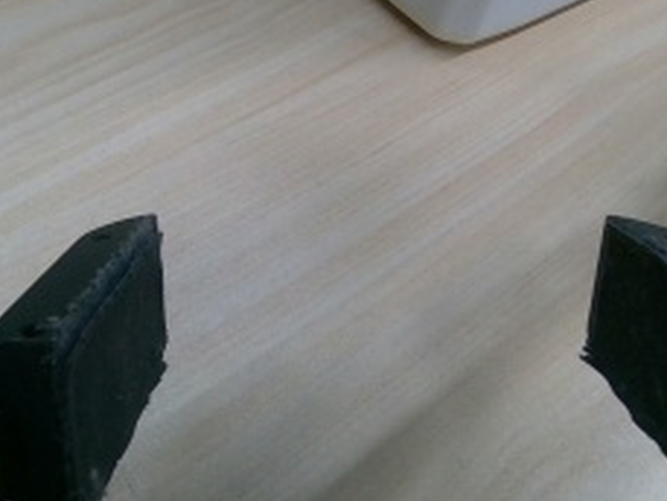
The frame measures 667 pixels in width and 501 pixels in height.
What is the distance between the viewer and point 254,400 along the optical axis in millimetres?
129

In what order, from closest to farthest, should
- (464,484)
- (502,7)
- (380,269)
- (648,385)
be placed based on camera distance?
1. (648,385)
2. (464,484)
3. (380,269)
4. (502,7)

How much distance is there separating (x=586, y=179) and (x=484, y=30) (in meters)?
0.05

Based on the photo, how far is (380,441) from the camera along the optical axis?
129mm

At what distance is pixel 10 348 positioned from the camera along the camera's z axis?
64mm

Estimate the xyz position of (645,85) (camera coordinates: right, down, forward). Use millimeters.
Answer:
(94, -50, 189)

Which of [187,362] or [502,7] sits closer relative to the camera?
[187,362]

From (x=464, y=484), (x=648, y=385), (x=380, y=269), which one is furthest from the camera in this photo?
(x=380, y=269)

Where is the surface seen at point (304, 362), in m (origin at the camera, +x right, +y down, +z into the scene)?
(-0.006, 0.023, 0.134)

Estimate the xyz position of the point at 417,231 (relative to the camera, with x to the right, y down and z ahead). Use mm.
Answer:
(20, -5, 153)

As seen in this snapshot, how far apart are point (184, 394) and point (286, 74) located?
0.09 meters

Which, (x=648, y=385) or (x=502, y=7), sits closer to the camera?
(x=648, y=385)

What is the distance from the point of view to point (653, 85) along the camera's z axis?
19.0 cm

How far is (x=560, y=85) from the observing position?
0.18 meters

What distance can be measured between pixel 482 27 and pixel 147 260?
0.406 feet

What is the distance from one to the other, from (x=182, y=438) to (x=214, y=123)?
0.08 metres

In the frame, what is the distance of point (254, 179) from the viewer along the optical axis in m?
0.15

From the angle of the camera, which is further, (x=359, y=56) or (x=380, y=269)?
(x=359, y=56)

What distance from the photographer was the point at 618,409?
0.455 feet

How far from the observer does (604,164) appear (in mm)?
172

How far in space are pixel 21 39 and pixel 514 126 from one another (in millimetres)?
137

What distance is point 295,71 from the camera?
0.570 feet

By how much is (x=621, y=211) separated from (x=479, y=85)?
0.170 ft
